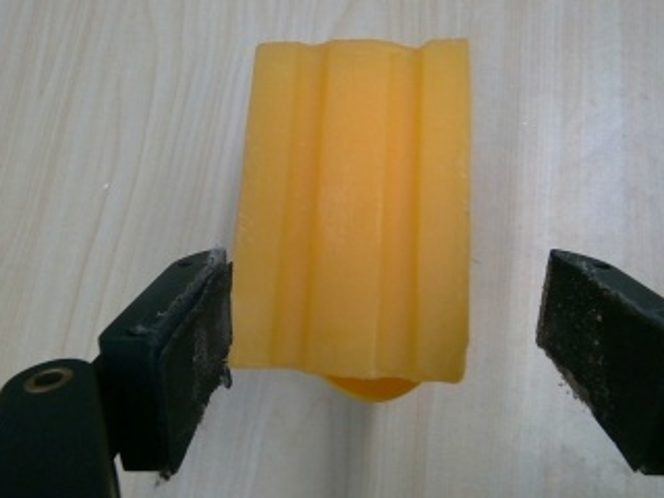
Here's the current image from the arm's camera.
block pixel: (x=353, y=208)
